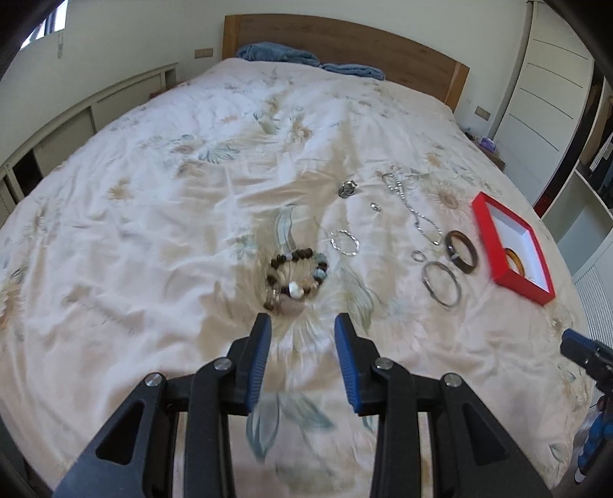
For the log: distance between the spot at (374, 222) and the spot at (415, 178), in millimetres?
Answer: I'd say 190 mm.
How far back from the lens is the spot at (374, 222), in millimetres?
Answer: Approximately 329 mm.
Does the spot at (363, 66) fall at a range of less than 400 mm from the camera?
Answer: No
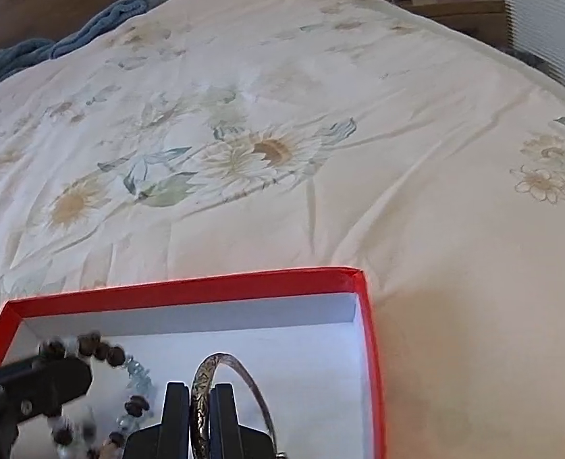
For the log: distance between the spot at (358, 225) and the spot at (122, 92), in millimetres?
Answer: I'd say 589 mm.
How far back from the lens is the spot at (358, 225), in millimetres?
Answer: Approximately 247 mm.
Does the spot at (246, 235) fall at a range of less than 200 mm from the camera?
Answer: No
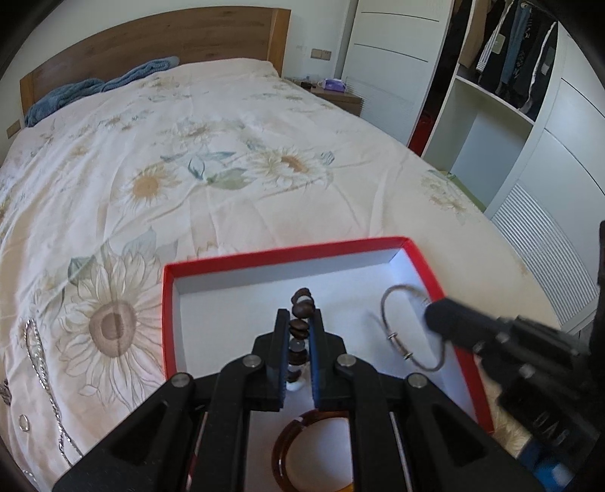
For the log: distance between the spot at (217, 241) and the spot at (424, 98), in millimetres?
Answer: I'd say 1344 mm.
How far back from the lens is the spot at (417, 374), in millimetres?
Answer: Approximately 66 mm.
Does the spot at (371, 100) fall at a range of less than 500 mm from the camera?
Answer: No
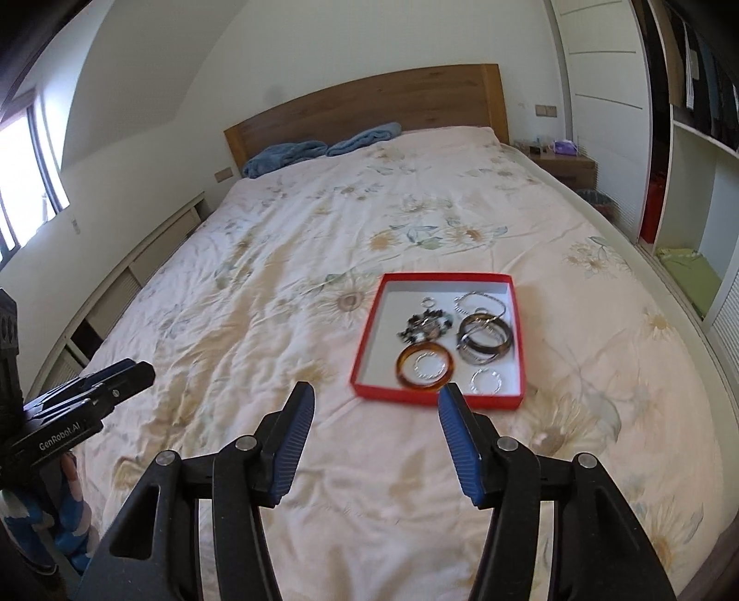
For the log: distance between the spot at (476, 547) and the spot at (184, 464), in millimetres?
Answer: I'd say 250 mm.
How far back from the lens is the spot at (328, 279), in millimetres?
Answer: Approximately 568 mm.
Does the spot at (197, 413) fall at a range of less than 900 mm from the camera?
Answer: Yes
